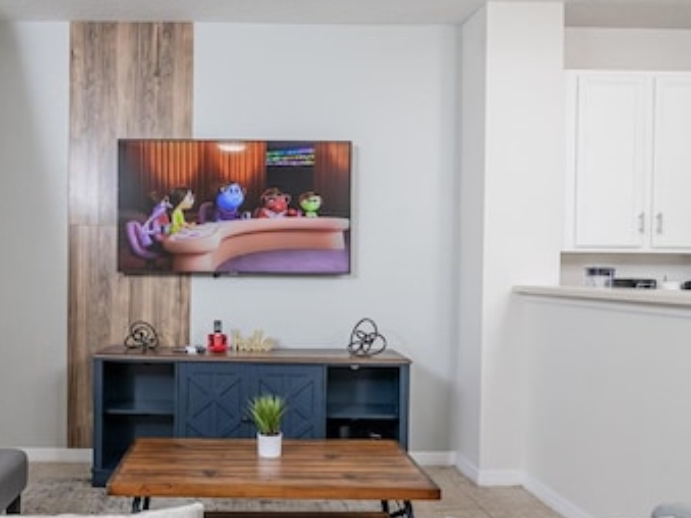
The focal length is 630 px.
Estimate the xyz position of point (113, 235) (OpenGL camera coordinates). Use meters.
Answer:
(-1.45, 0.15, -3.78)

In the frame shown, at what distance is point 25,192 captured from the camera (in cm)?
368

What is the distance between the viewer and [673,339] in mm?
2606

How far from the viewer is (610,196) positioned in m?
4.01

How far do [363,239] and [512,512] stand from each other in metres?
1.72

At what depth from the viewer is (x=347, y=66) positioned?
4.05 m

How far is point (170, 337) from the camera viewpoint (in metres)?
3.82

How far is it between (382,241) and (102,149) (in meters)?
1.83

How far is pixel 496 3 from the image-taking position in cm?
382

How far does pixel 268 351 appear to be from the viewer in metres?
3.70

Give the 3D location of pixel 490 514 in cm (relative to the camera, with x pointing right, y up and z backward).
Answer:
(69, -127, -329)

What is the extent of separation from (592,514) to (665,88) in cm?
245

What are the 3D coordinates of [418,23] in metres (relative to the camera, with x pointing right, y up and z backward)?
(0.42, 1.45, -4.11)

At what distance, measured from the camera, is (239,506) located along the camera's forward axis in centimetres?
301

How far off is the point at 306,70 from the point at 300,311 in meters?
1.50

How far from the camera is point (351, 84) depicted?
13.3 feet

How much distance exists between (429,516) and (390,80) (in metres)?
2.54

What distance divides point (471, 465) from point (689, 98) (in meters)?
2.46
